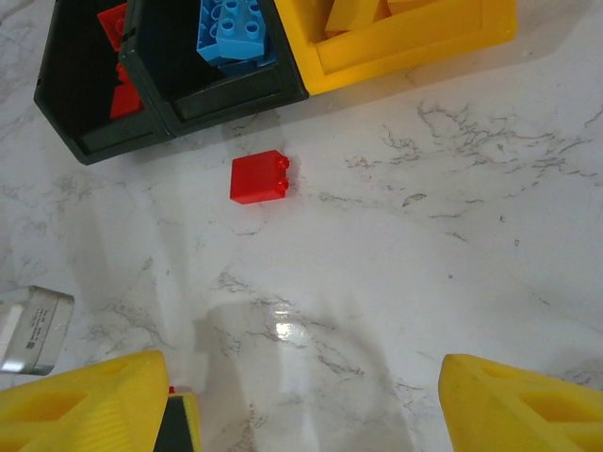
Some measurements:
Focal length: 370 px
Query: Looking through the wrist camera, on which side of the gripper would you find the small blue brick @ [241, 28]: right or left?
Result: Left
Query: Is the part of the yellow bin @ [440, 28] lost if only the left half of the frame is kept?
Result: Yes
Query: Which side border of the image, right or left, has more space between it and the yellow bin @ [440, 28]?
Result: Left
